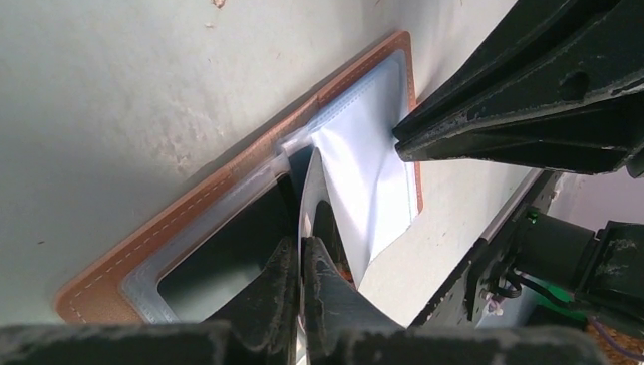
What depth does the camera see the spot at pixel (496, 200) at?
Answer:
~14.7 inches
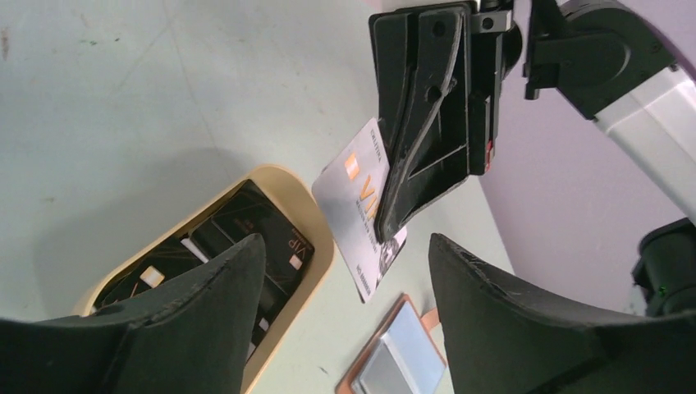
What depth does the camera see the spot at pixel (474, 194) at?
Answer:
~29.8 inches
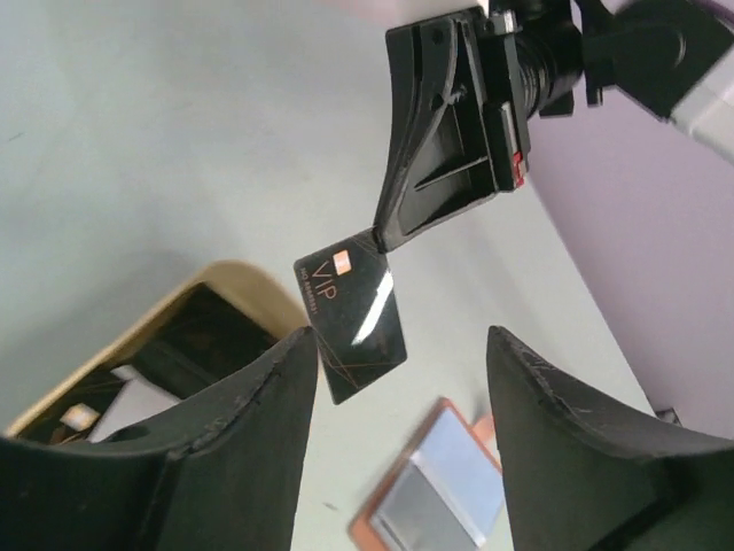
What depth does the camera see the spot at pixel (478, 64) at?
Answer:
~10.3 inches
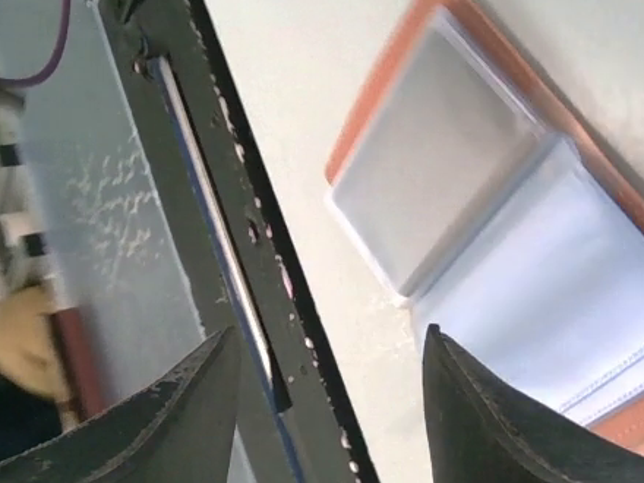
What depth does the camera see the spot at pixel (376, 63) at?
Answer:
~10.0 inches
